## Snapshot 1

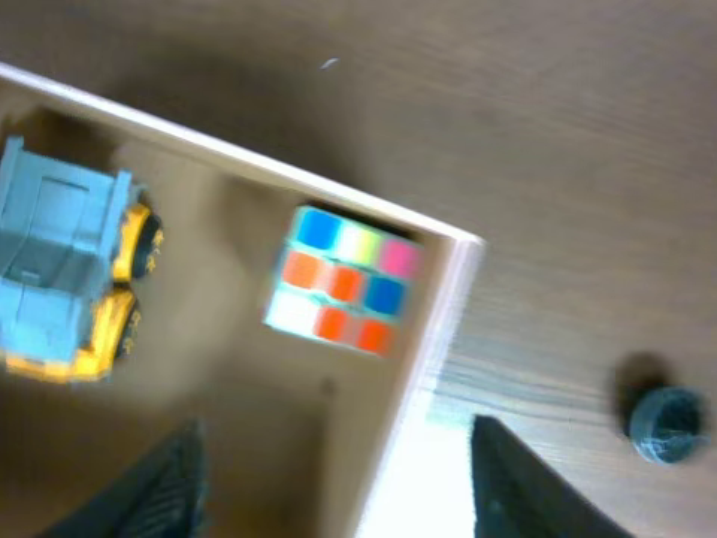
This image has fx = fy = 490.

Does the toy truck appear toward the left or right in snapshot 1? left
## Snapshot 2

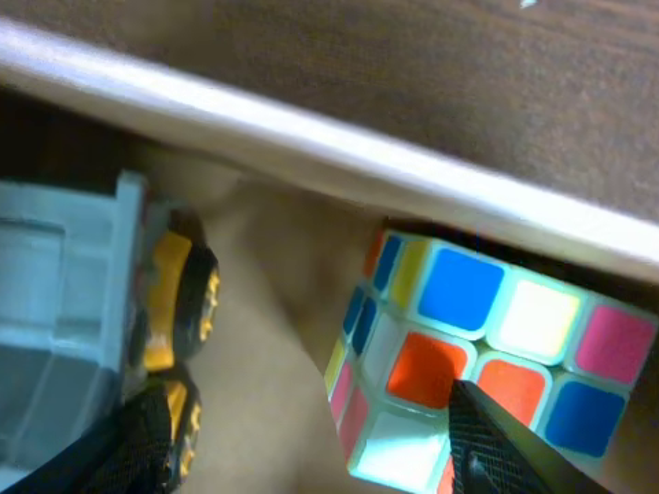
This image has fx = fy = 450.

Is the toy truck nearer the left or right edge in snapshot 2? left
